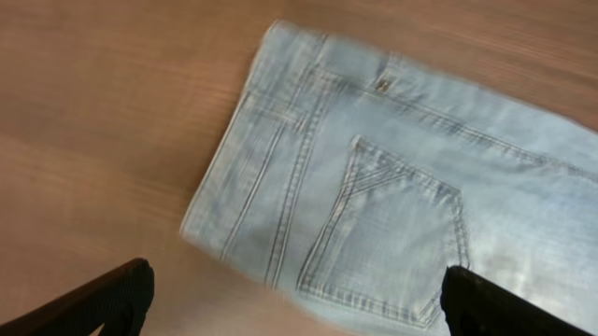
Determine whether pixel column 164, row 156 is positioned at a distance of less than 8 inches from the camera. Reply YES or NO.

NO

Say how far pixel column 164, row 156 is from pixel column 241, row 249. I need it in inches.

4.3

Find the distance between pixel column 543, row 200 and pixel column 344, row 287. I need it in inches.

8.2

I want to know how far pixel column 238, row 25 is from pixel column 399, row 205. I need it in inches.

8.8

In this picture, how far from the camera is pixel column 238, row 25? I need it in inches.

11.0

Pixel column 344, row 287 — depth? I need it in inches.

10.9

